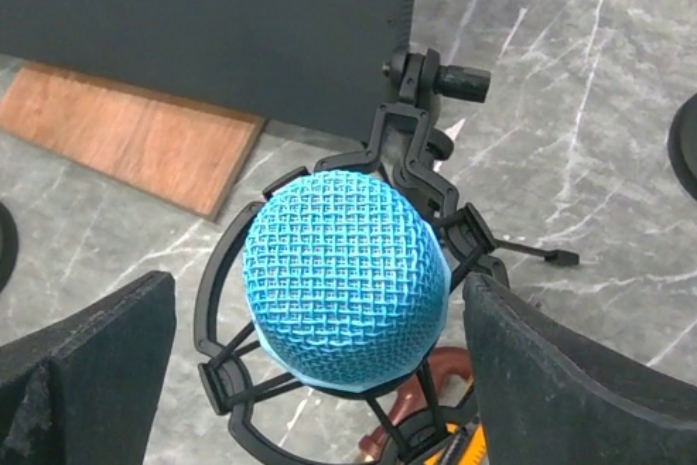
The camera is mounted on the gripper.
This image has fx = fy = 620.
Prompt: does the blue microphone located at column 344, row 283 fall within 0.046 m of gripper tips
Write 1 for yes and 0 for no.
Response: 1

